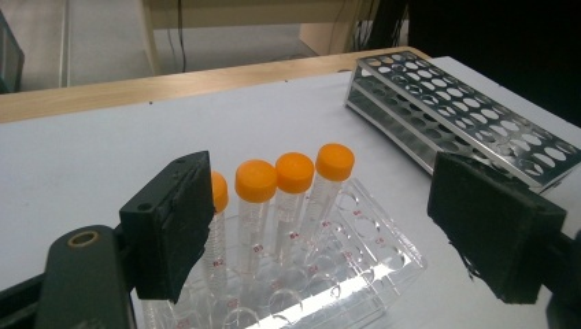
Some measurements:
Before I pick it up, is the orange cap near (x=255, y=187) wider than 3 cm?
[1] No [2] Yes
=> [1]
